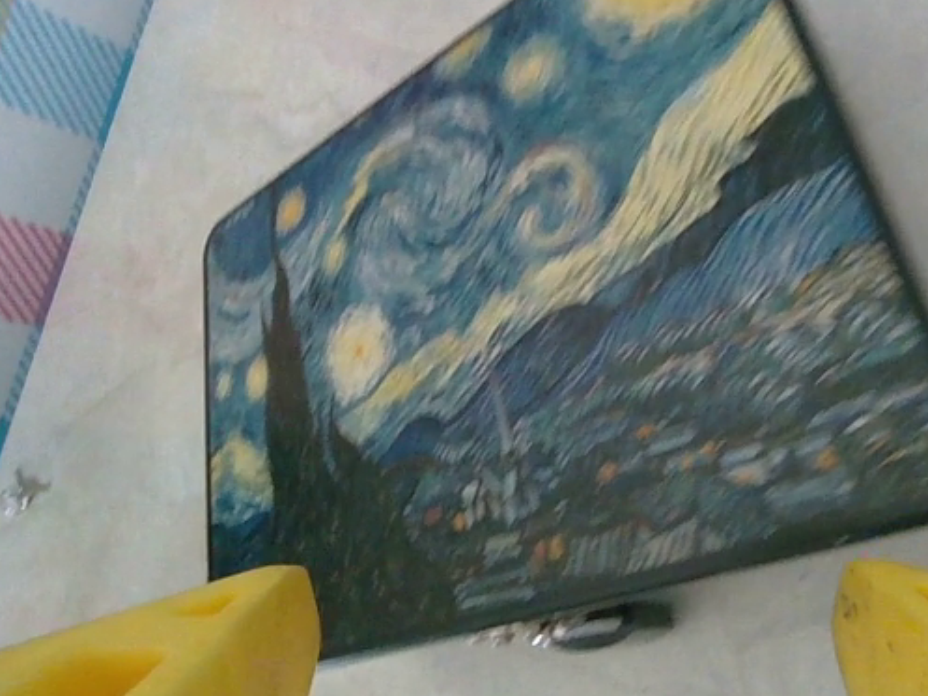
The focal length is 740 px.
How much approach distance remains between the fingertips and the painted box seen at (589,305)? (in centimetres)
10.2 cm
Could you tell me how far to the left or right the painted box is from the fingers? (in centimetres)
0.5 cm to the right
